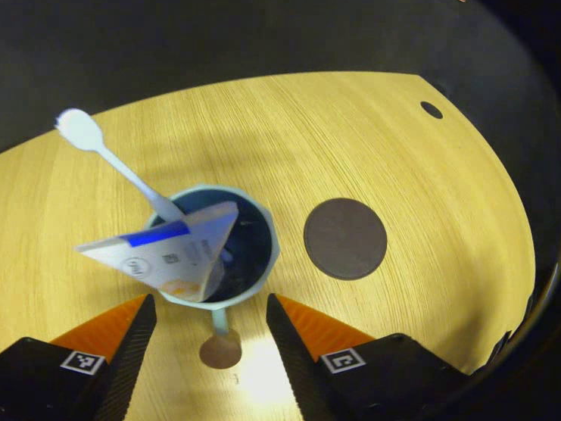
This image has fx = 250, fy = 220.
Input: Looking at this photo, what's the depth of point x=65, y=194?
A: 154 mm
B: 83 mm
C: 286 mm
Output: C
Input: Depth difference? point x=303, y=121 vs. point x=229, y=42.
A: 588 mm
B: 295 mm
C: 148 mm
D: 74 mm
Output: C
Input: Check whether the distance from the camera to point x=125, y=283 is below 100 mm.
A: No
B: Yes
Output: A
